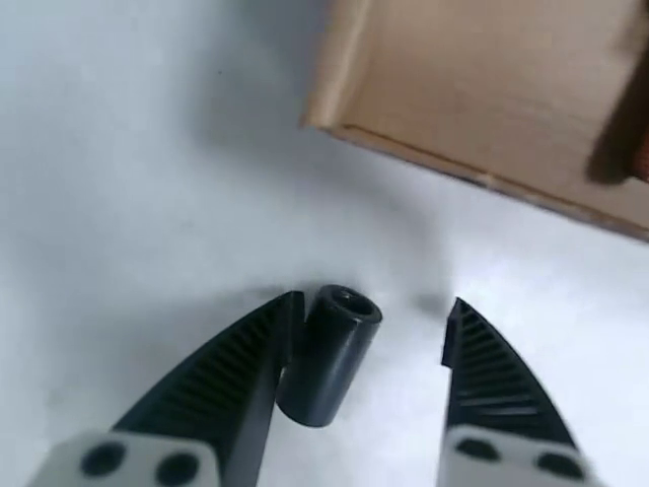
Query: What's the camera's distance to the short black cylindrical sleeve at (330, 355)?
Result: 0.121 m
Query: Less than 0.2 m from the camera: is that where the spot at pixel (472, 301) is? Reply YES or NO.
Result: YES
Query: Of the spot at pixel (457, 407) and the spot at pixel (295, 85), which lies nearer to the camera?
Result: the spot at pixel (457, 407)
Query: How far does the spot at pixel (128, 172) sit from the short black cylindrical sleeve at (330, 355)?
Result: 0.070 m
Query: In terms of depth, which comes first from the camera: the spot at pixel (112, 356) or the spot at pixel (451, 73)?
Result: the spot at pixel (451, 73)
